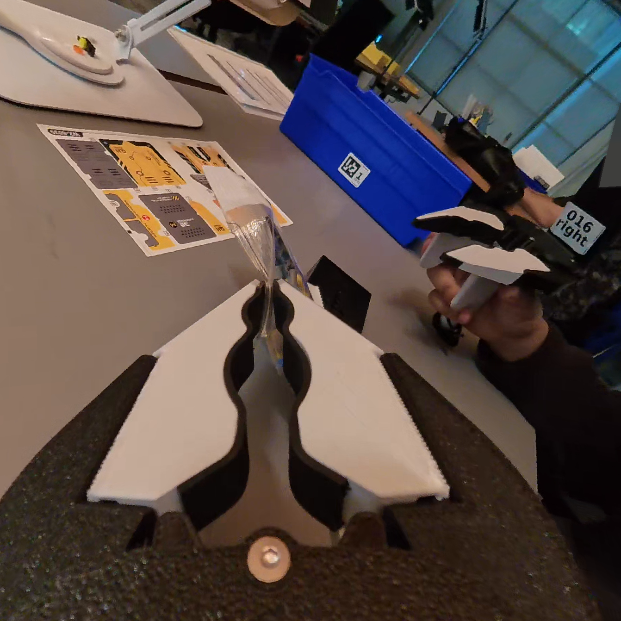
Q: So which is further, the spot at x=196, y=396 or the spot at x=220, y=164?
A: the spot at x=220, y=164
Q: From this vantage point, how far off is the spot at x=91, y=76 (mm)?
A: 316 mm
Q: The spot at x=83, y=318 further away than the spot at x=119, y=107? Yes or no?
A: no
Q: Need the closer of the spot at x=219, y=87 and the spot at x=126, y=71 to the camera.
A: the spot at x=126, y=71
